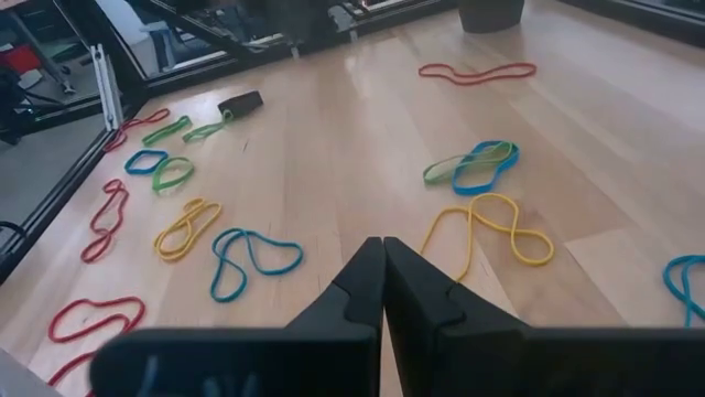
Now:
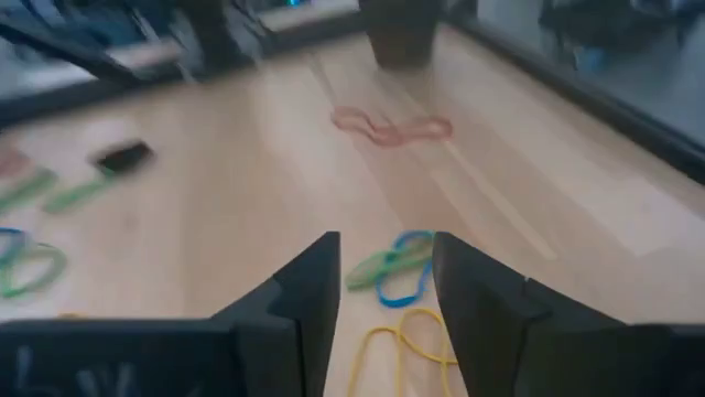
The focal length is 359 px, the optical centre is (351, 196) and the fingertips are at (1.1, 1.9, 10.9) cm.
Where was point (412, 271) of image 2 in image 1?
[487, 168]
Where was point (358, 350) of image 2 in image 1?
[431, 225]
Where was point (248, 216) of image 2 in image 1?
[339, 139]
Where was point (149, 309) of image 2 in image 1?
[257, 195]
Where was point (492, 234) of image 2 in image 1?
[570, 141]
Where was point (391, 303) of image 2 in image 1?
[465, 192]
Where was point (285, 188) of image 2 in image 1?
[372, 119]
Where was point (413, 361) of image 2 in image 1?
[483, 232]
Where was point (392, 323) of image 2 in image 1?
[465, 205]
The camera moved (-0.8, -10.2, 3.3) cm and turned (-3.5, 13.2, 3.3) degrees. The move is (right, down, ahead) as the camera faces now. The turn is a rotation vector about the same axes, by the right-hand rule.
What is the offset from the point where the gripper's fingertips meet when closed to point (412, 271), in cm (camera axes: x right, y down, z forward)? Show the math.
Match in image 1: (487, 168)
Lens distortion: small
With the camera's turn undone = (487, 168) rotated by (3.5, -13.2, -3.3) degrees = (397, 143)
Disparity in y = 143 - 271 = -128 px
Pixels from centre = 143 - 196 = -53 px
Depth = (focal length * move down - pixels from centre * move ahead) / disparity = (359 * (-10.2) - (-53) * 3.3) / (-128) = (-3661.8 - (-174.9)) / (-128) = -3486.9 / (-128) = 27.2 cm
Right of the camera = (x - centre x) * depth / focal length = (412 - 351) * 27.2 / 359 = 4.6 cm
Down from the camera = (y - centre y) * depth / focal length = (271 - 196) * 27.2 / 359 = 5.7 cm
From the fingertips = (right, down, depth) - fingertips = (4.6, 5.7, 27.2) - (1.1, 1.9, 10.9) = (3.5, 3.8, 16.3) cm
Between the fingers? no
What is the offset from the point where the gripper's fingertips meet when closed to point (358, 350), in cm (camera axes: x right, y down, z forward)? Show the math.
Match in image 1: (431, 225)
Lens distortion: small
With the camera's turn undone = (431, 225) rotated by (3.5, -13.2, -3.3) degrees = (348, 200)
Disparity in y = 200 - 350 = -150 px
Pixels from centre = 200 - 196 = 4 px
Depth = (focal length * move down - pixels from centre * move ahead) / disparity = (359 * (-10.2) - 4 * 3.3) / (-150) = (-3661.8 - 13.2) / (-150) = -3675 / (-150) = 24.5 cm
Right of the camera = (x - centre x) * depth / focal length = (358 - 351) * 24.5 / 359 = 0.5 cm
Down from the camera = (y - centre y) * depth / focal length = (350 - 196) * 24.5 / 359 = 10.5 cm
From the fingertips = (right, down, depth) - fingertips = (0.5, 10.5, 24.5) - (1.1, 1.9, 10.9) = (-0.6, 8.6, 13.6) cm
Between the fingers? no
